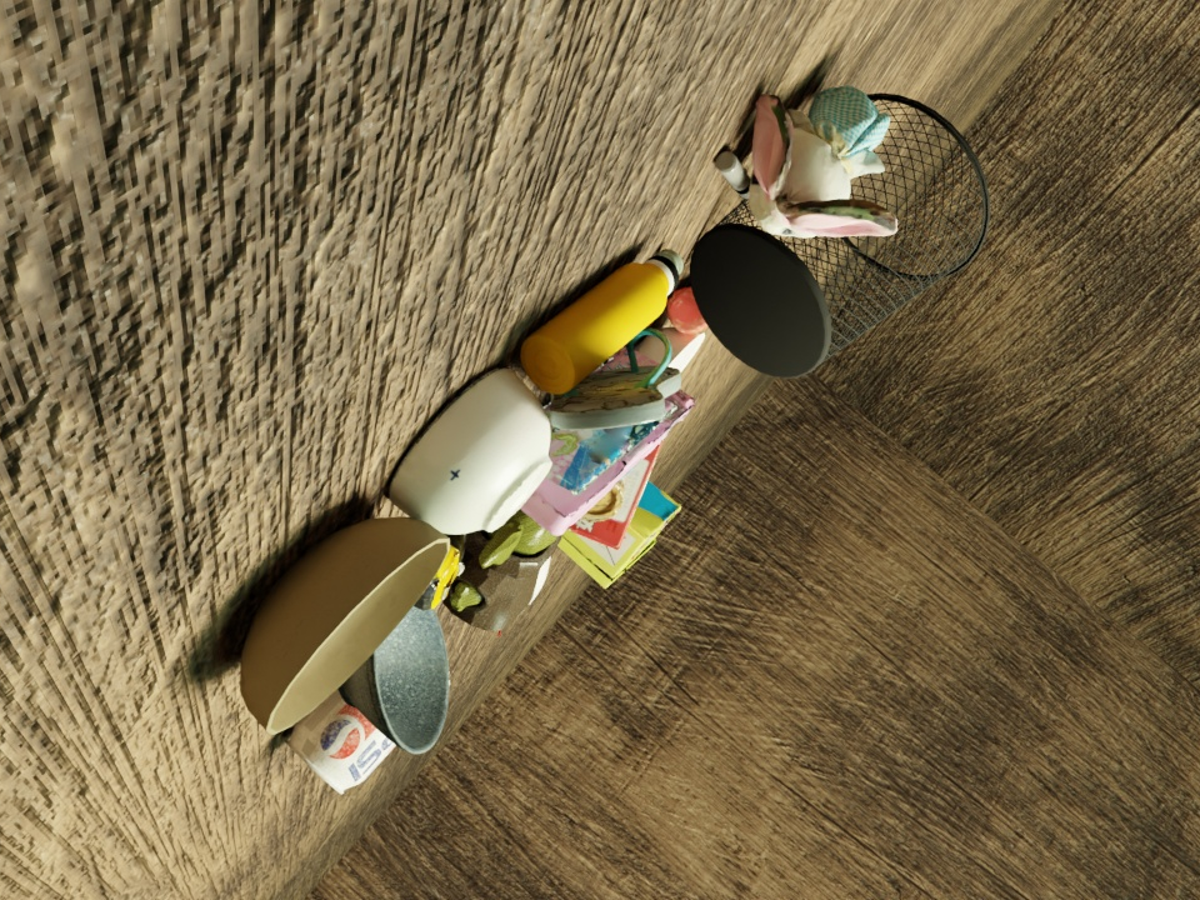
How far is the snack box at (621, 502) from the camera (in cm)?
116.0
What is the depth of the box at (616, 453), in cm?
92.3
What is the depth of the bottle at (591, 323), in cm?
76.5
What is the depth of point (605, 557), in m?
1.351
